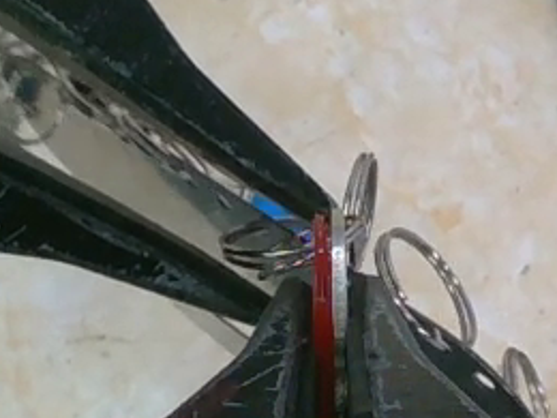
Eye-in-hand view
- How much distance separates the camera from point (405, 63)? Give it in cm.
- approximately 48.4 cm
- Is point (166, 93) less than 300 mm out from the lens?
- yes
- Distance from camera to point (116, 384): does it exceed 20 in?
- no
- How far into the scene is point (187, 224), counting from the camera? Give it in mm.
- approximately 146 mm
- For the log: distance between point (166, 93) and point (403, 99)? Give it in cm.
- approximately 37.1 cm
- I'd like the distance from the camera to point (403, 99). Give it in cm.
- approximately 48.3 cm
